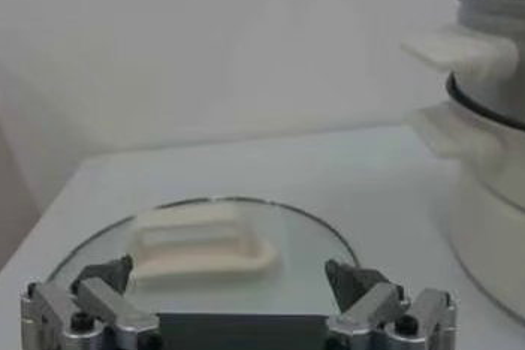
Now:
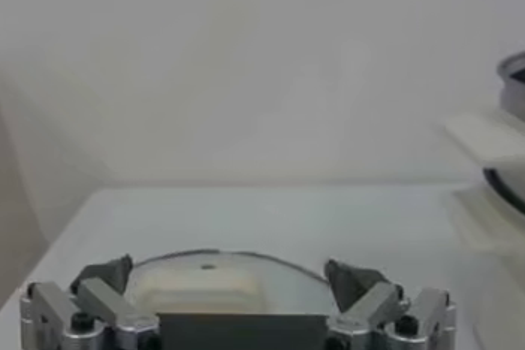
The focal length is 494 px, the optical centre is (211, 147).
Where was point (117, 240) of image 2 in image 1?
[108, 205]
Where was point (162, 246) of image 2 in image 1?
[154, 200]
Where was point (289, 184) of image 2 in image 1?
[273, 137]
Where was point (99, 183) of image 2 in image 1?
[89, 152]
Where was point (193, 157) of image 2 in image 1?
[179, 119]
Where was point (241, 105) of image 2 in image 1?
[221, 63]
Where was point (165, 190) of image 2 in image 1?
[154, 153]
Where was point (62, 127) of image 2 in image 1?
[48, 100]
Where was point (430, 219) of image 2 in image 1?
[407, 155]
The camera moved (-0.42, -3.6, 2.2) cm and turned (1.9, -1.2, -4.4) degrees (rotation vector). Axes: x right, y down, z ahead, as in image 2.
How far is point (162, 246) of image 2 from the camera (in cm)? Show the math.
Match in image 1: (154, 200)
Lens distortion: small
Corrected for the turn = (154, 200) rotated by (-1.9, 1.2, 4.4) degrees = (160, 212)
Shift in y = 212 - 246 = -34 px
Pixels from centre = 212 - 147 = 65 px
Depth = (focal length * move down - pixels from centre * move ahead) / shift = (494 * (-3.6) - 65 * 2.2) / (-34) = (-1778.4 - 143) / (-34) = -1921.4 / (-34) = 56.5 cm
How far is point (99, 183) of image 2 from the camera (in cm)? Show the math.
Match in image 1: (89, 152)
Lens distortion: small
Corrected for the turn = (89, 152) rotated by (-1.9, 1.2, 4.4) degrees = (99, 159)
Shift in y = 159 - 183 = -24 px
Pixels from centre = 159 - 147 = 12 px
Depth = (focal length * move down - pixels from centre * move ahead) / shift = (494 * (-3.6) - 12 * 2.2) / (-24) = (-1778.4 - 26.4) / (-24) = -1804.8 / (-24) = 75.2 cm
